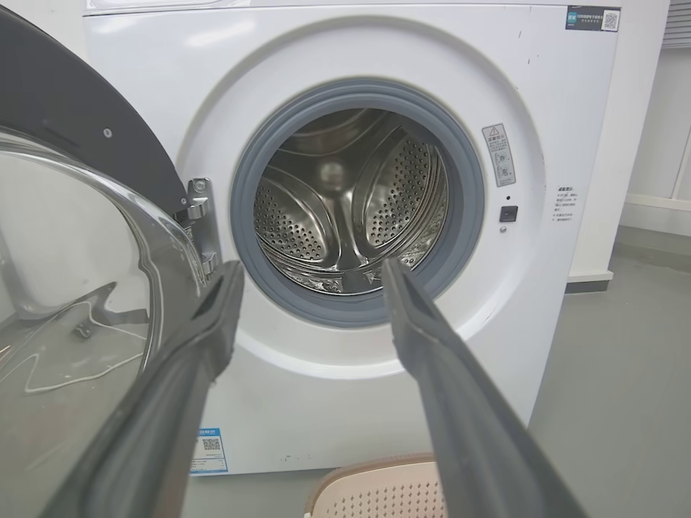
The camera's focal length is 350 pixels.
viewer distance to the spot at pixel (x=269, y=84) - 39.7 cm
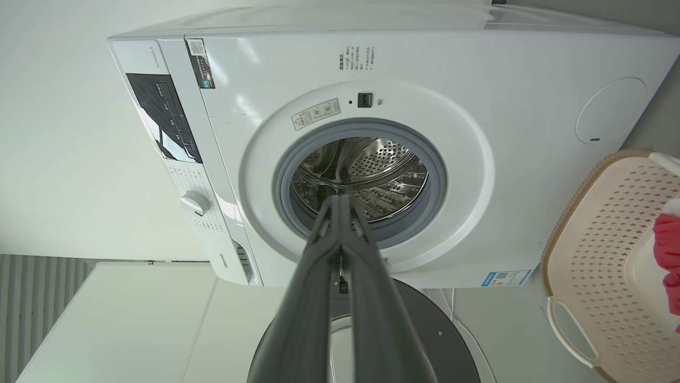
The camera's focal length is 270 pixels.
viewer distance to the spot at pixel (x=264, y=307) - 125.0 cm
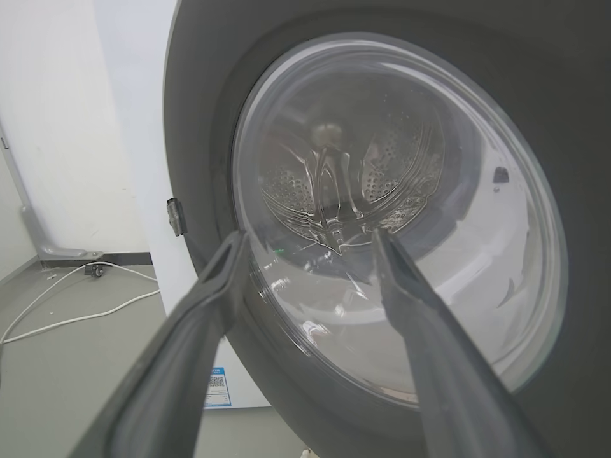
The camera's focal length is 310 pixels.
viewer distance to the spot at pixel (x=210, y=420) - 61.3 cm
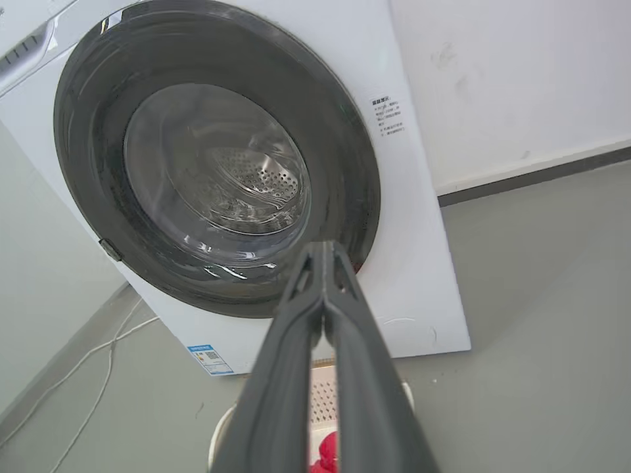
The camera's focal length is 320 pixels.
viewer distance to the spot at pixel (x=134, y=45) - 37.0 cm
